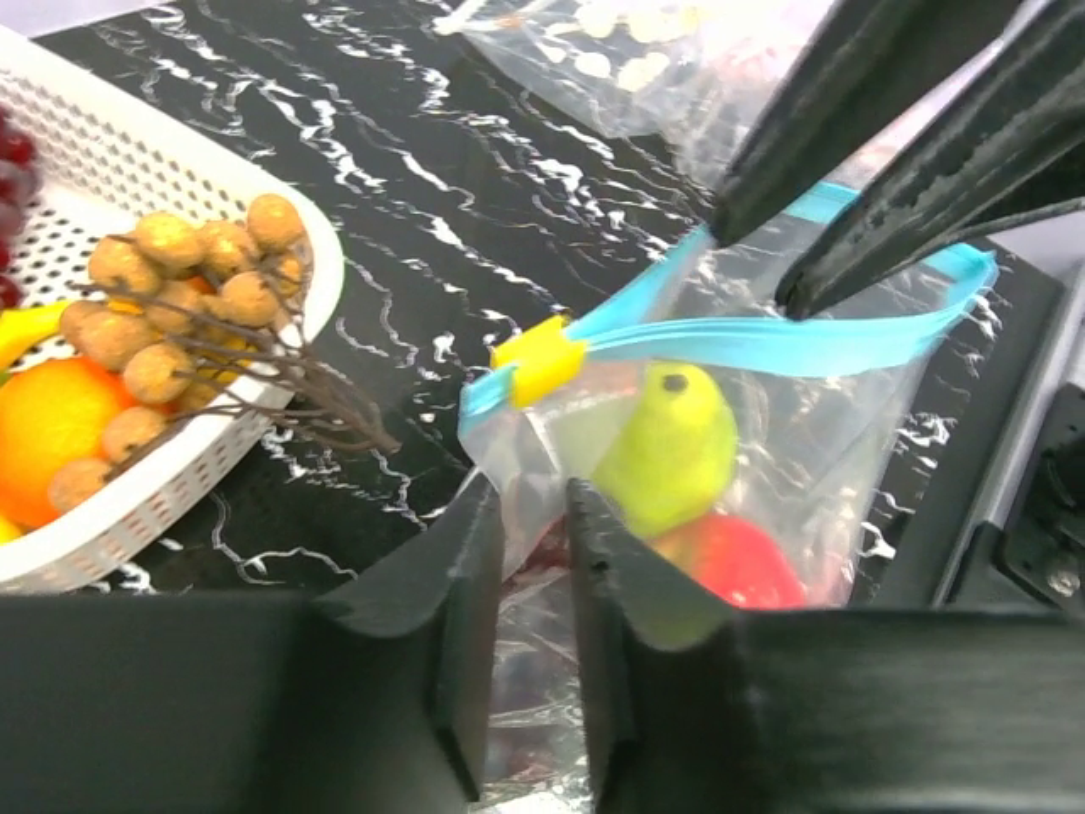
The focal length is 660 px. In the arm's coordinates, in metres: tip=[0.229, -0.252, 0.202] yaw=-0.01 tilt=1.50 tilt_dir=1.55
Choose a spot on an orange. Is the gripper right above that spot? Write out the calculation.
Orange: pixel (58, 406)
Spot straight below the gripper: (459, 696)
Error right in the image ≈ -0.172 m
Error up in the image ≈ 0.079 m
Image right, in the arm's axes = (cos(yaw), sin(yaw)) = (cos(-0.01), sin(-0.01)) = (1.000, -0.010)
Image up, in the arm's axes = (-sin(yaw), cos(yaw)) = (0.010, 1.000)
Move = error right * image right + error up * image up = -0.172 * (1.000, -0.010) + 0.079 * (0.010, 1.000) = (-0.171, 0.081) m
Goal = tip + move = (0.229, -0.252) + (-0.171, 0.081) = (0.058, -0.171) m
Length of the move = sqrt((-0.171)^2 + 0.081^2) = 0.189 m
Lined up (within 0.02 m)? 0.189 >= 0.02, so no
